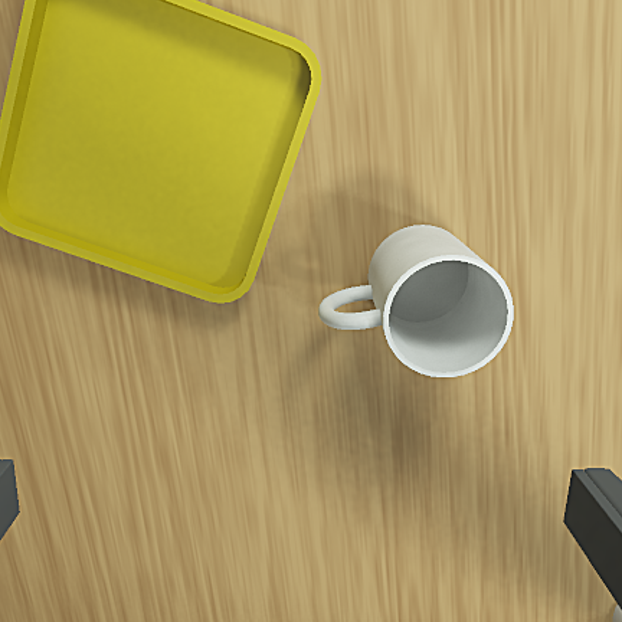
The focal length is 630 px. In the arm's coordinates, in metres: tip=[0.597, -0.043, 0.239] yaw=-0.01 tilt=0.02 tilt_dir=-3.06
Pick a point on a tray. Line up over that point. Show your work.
Tray: pixel (147, 128)
Where the gripper would land: (304, 206)
Error right in the image ≈ -0.105 m
Error up in the image ≈ 0.049 m
Image right, in the arm's axes = (cos(yaw), sin(yaw)) = (cos(-0.01), sin(-0.01)) = (1.000, -0.010)
Image up, in the arm's axes = (-sin(yaw), cos(yaw)) = (0.010, 1.000)
Move = error right * image right + error up * image up = -0.105 * (1.000, -0.010) + 0.049 * (0.010, 1.000) = (-0.105, 0.050) m
New position = tip + move = (0.597, -0.043) + (-0.105, 0.050) = (0.492, 0.007) m
Length of the move = sqrt((-0.105)^2 + 0.050^2) = 0.116 m
Already lined up (within 0.02 m)? 0.116 >= 0.02, so no
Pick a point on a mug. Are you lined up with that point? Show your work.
Mug: pixel (431, 304)
Where the gripper would land: (304, 206)
Error right in the image ≈ 0.091 m
Error up in the image ≈ -0.067 m
Image right, in the arm's axes = (cos(yaw), sin(yaw)) = (cos(-0.01), sin(-0.01)) = (1.000, -0.010)
Image up, in the arm's axes = (-sin(yaw), cos(yaw)) = (0.010, 1.000)
Move = error right * image right + error up * image up = 0.091 * (1.000, -0.010) + (-0.067) * (0.010, 1.000) = (0.090, -0.068) m
New position = tip + move = (0.597, -0.043) + (0.090, -0.068) = (0.687, -0.111) m
Length of the move = sqrt(0.090^2 + (-0.068)^2) = 0.113 m
Lined up (within 0.02 m)? 0.113 >= 0.02, so no
